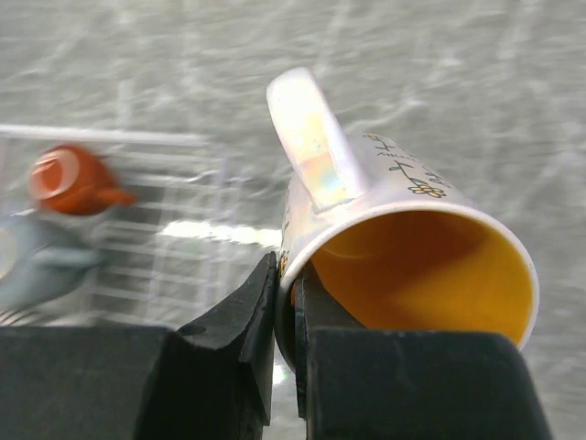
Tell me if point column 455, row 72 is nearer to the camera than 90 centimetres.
yes

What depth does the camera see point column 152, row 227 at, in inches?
18.1 inches

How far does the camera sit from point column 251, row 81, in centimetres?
46.9 centimetres

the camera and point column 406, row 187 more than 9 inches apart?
no

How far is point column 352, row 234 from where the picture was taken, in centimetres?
20.0 centimetres

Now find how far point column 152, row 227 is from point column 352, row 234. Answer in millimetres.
340 millimetres

